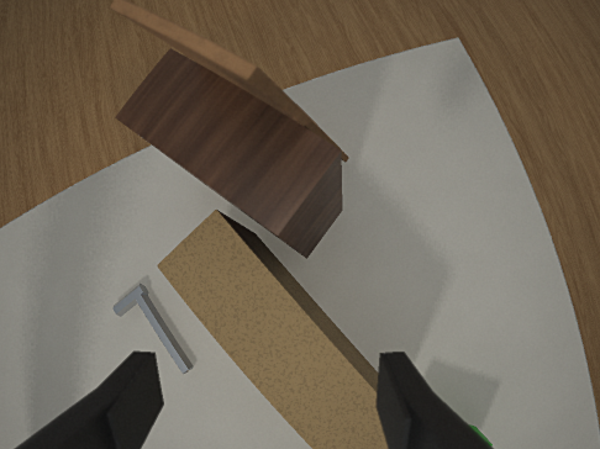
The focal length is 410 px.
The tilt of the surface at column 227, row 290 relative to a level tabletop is 0°.
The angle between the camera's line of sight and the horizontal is 79°.
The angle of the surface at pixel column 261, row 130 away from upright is 90°.
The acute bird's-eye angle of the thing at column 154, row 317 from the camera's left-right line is 55°.
